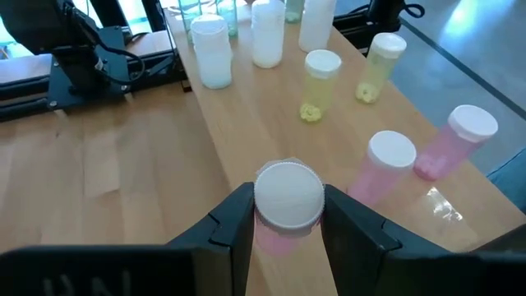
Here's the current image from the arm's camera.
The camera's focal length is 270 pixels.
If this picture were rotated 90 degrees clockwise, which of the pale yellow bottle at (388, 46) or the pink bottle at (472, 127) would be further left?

The pink bottle.

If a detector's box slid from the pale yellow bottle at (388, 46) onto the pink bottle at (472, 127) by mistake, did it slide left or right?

Right.

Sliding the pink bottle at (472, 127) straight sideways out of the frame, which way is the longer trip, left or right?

Left.

